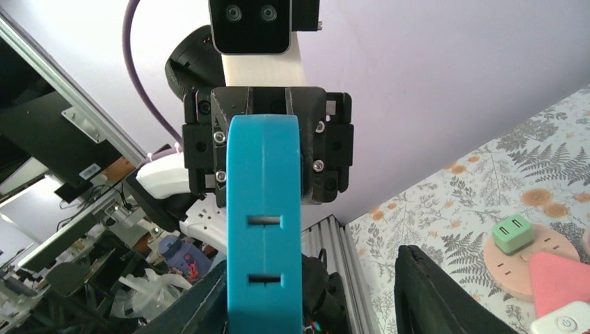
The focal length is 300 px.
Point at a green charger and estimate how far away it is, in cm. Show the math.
Position in the image: (514, 233)
Edge pixels: (504, 219), (522, 249)
Size in pixels = sqrt((522 - 504)^2 + (249 - 219)^2) = 35 px
True size: about 4.6 cm
Distance from the camera = focal length * true size / size in pixels = 300 * 4.6 / 35 = 39.4 cm
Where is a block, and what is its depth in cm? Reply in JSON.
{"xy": [264, 236], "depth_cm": 6.5}
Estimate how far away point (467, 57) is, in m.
0.642
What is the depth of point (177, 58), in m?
0.230
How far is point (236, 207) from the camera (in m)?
0.065
